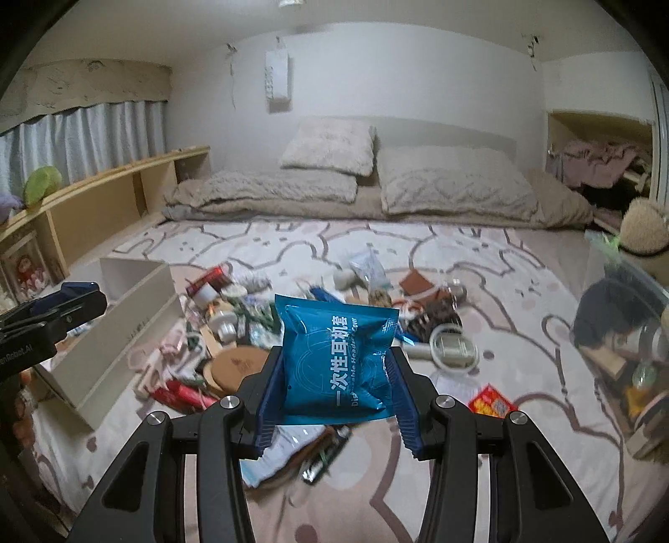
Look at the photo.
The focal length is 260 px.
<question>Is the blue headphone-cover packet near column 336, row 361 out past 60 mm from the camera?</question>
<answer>Yes.</answer>
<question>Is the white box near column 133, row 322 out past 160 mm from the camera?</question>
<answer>Yes.</answer>
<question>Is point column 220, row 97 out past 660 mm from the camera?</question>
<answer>Yes.</answer>
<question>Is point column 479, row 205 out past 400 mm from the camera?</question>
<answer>Yes.</answer>
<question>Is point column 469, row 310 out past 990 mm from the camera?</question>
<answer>No.</answer>
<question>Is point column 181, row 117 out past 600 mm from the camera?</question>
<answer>Yes.</answer>
